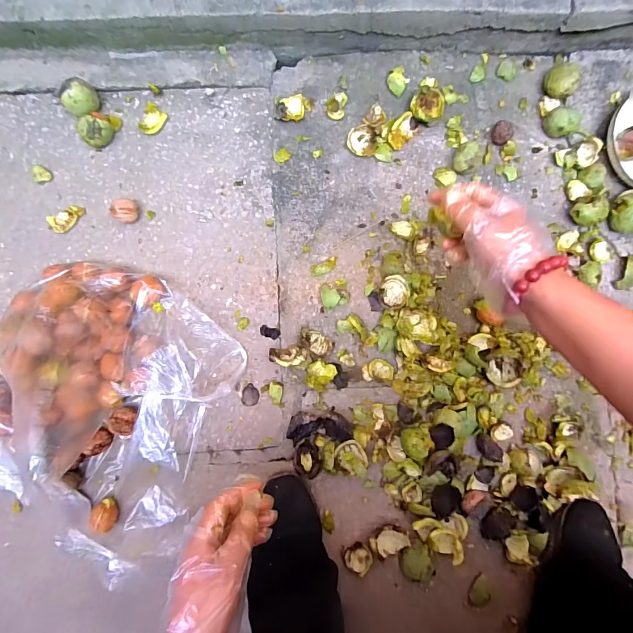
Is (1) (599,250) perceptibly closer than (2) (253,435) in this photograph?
No

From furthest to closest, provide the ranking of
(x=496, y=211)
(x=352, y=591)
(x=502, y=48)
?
1. (x=502, y=48)
2. (x=352, y=591)
3. (x=496, y=211)

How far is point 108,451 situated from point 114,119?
0.49 metres

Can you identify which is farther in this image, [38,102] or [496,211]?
[38,102]

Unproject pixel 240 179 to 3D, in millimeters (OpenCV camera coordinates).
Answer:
(-116, -208, 563)

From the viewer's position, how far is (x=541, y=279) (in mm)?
312

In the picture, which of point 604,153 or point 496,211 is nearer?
point 496,211

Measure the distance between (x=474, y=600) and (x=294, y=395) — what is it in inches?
15.65

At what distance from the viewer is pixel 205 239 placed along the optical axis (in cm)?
55.4

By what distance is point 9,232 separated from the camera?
54.7 cm

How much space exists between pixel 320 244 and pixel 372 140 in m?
0.18

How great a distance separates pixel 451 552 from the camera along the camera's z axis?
0.53 metres

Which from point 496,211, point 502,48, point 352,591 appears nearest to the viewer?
point 496,211

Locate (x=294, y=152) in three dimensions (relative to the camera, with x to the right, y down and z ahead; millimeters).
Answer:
(-34, -253, 570)

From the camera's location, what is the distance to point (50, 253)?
1.791 feet

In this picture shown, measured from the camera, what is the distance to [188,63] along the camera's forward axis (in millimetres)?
560

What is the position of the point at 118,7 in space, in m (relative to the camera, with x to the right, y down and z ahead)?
(-0.266, -0.416, 0.498)

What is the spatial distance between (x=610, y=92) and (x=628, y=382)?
583mm

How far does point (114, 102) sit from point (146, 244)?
226mm

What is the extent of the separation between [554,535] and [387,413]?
30.2 centimetres

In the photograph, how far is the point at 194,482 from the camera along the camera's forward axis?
0.53 metres

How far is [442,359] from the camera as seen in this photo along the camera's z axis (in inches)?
22.32

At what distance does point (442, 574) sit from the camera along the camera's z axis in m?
0.54
